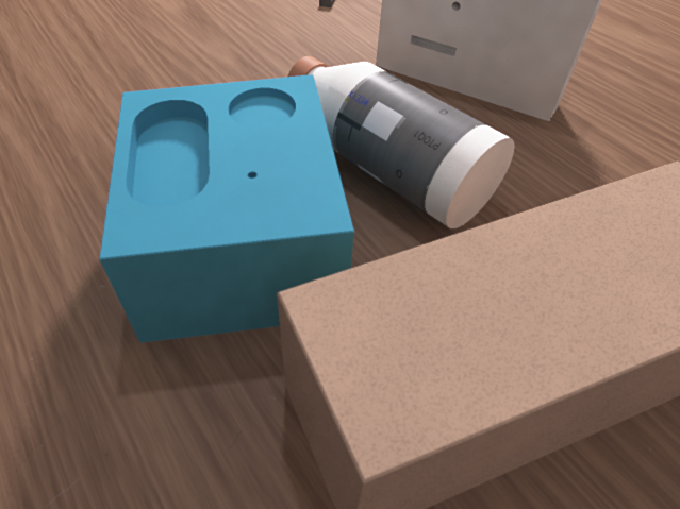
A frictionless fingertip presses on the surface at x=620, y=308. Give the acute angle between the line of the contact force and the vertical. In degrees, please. 0
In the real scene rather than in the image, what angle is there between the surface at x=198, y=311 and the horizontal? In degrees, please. 90
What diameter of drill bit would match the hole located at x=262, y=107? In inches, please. 1.4
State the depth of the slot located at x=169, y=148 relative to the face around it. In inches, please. 0.4
